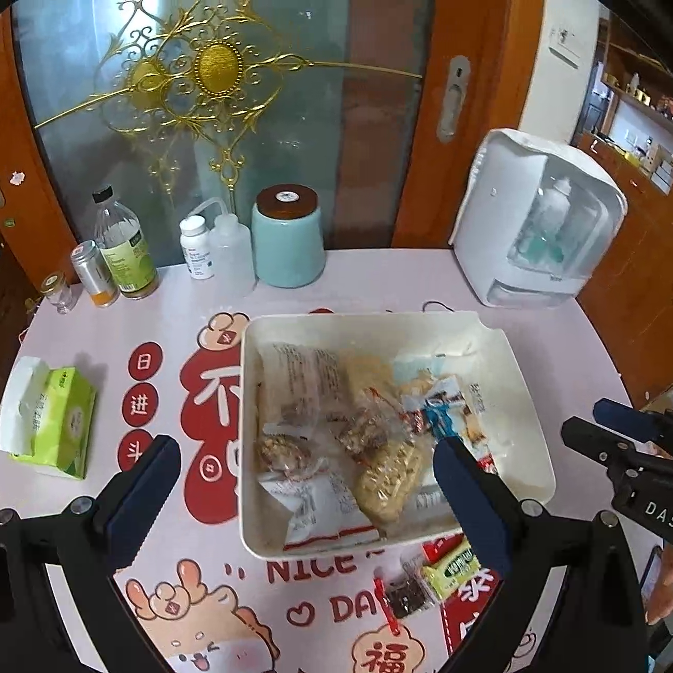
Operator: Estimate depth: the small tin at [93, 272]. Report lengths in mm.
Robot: 411 millimeters
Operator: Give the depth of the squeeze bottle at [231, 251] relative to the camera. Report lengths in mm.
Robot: 417 millimeters
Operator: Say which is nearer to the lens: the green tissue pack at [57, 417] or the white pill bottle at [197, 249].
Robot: The green tissue pack
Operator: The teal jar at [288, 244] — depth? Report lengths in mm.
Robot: 423 millimeters
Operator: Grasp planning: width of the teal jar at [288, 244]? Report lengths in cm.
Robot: 10.0 centimeters
